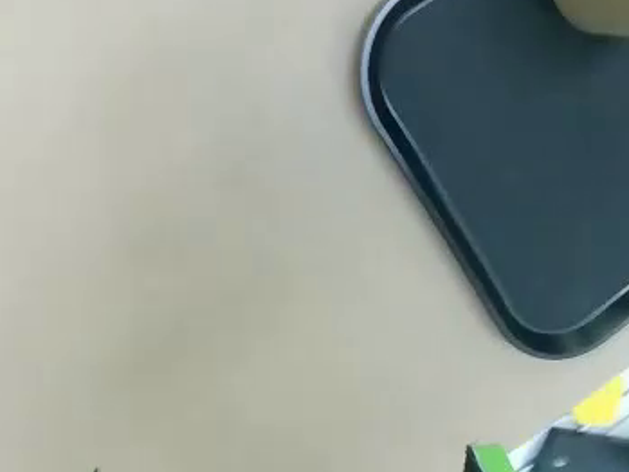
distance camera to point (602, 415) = 59.6 centimetres.
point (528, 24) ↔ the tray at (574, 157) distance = 8.8 centimetres.
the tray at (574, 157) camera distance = 38.9 centimetres.
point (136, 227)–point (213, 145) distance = 6.6 centimetres.
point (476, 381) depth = 42.0 centimetres.
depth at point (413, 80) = 36.6 centimetres.
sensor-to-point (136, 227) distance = 36.8 centimetres.
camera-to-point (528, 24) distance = 36.5 centimetres.
